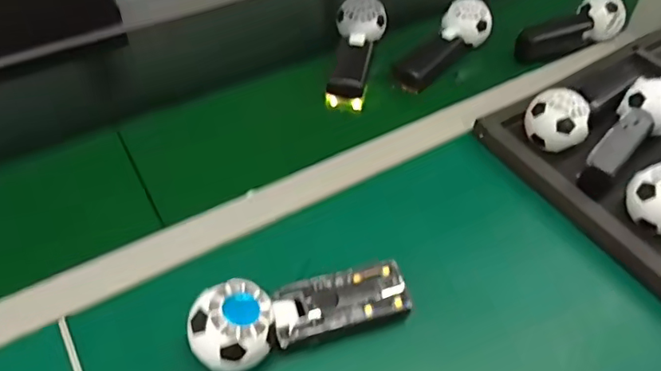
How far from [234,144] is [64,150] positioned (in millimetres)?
195

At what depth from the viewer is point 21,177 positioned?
0.575 meters

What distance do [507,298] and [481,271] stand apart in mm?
41

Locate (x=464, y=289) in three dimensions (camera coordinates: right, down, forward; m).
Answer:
(0.155, 0.120, 0.632)

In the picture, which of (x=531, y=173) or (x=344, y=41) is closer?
(x=531, y=173)

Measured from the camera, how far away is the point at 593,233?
514 mm

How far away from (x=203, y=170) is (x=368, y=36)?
0.897 ft

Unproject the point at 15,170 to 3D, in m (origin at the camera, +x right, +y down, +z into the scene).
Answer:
(-0.329, -0.016, 0.575)

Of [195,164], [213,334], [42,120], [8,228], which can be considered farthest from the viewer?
[195,164]

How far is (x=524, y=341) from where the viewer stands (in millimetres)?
593

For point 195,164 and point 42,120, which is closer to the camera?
point 42,120

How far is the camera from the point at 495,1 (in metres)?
1.423

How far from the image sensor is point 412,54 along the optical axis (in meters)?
0.677

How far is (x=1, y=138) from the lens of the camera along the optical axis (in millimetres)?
577

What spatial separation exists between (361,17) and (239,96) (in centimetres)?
18.9

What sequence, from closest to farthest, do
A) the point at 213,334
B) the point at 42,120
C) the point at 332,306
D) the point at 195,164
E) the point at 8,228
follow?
the point at 213,334, the point at 332,306, the point at 8,228, the point at 42,120, the point at 195,164

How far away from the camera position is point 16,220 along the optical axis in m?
0.549

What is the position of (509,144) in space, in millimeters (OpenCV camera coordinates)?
(188, -43, 569)

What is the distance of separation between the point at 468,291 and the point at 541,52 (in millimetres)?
325

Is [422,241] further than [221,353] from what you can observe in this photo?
Yes

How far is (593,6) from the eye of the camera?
0.735 metres

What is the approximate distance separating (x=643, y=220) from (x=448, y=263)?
0.708 ft

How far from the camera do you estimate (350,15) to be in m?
0.704
